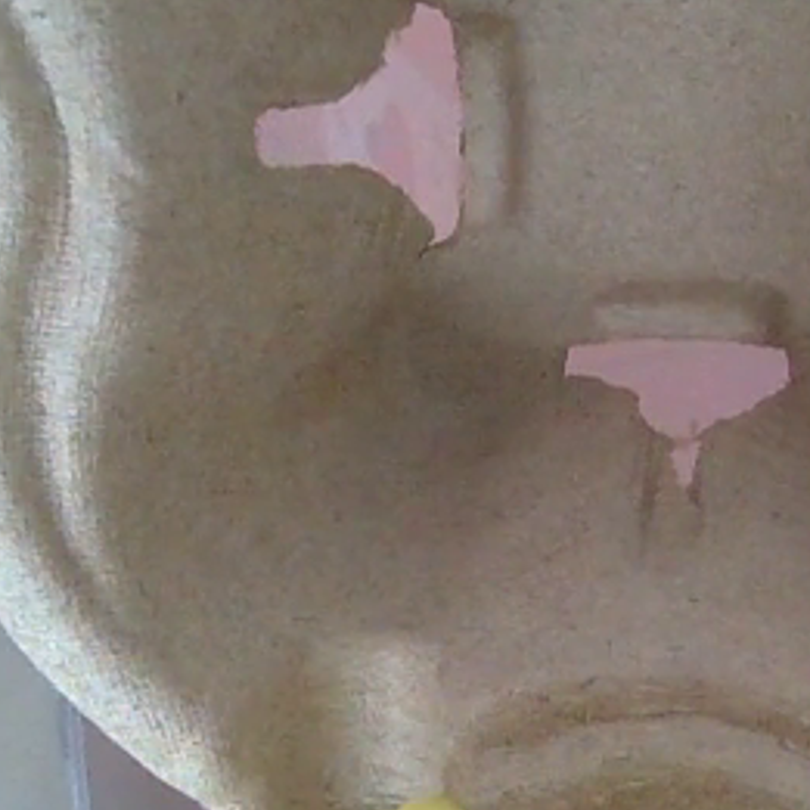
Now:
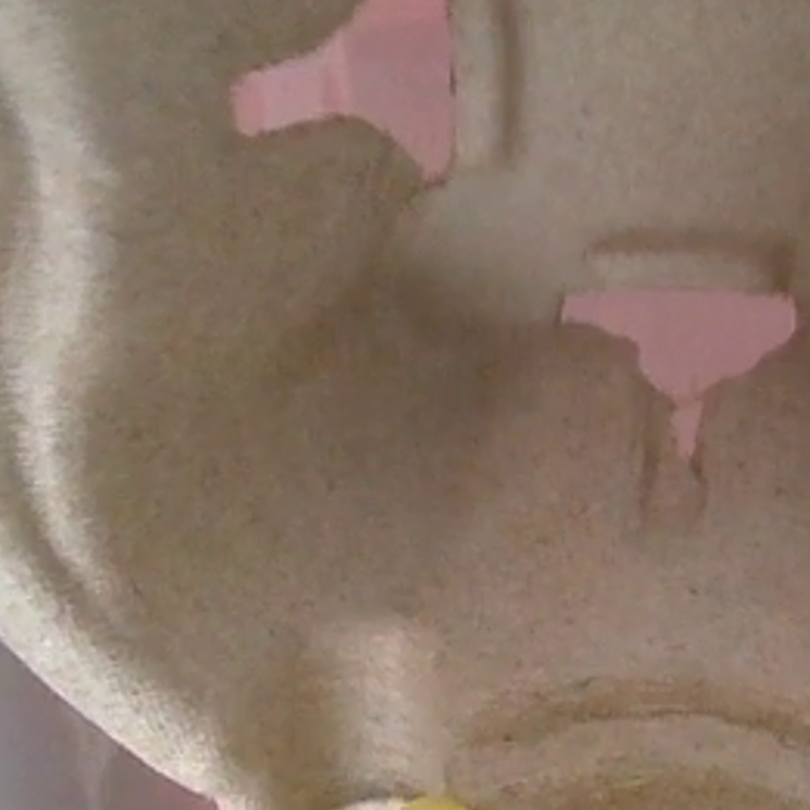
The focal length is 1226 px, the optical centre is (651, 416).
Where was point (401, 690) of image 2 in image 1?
moved
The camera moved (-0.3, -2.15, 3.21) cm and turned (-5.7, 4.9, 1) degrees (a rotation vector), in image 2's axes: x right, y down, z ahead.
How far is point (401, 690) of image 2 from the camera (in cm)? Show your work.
In image 1: it moved, so can't triangulate
Depth ≈ 9.2 cm
